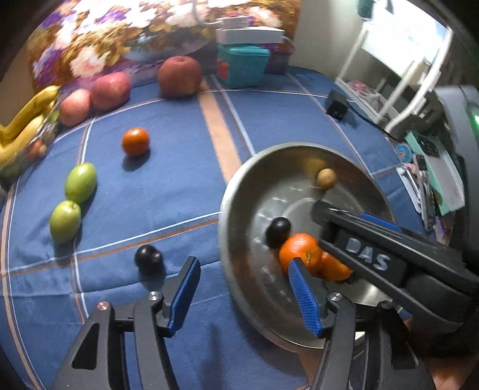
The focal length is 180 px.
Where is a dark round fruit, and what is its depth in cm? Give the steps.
Position in the image: (278, 230)
Edges: (268, 227), (287, 238)
Size in pixels = √((287 − 268)² + (238 − 227)²) = 22 px
Physical size ≈ 2.1 cm
Depth = focal length × physical size ÷ size in pixels = 180 × 2.1 ÷ 22 = 17.2 cm
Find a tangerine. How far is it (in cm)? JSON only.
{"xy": [135, 141], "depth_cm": 17.2}
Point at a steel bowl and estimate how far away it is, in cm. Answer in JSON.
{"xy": [275, 183], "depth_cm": 20.2}
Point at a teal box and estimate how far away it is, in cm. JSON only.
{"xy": [240, 64], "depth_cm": 23.9}
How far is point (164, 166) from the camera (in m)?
0.193
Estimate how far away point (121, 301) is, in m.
0.130
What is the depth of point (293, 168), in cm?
20.9
